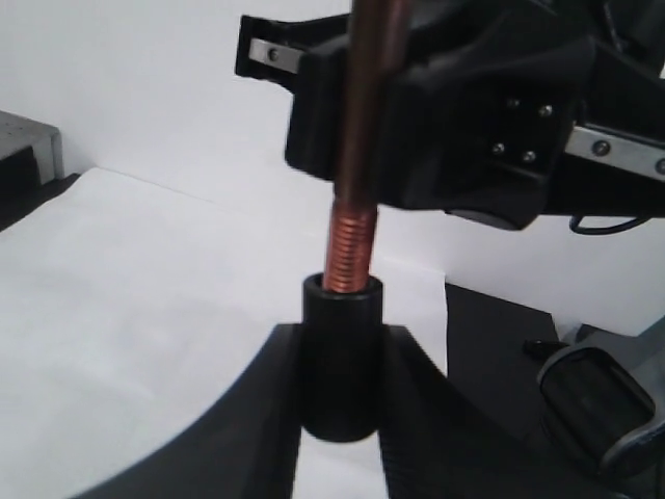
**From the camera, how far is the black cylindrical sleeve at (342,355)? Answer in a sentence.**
I'd say 104 mm.

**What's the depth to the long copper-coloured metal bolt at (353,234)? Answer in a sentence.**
It's roughly 103 mm from the lens.

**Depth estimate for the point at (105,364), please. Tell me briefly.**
About 521 mm from the camera.

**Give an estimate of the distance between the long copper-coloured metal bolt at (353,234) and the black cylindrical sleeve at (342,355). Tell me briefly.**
Close to 25 mm.

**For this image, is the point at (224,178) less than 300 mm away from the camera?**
nope

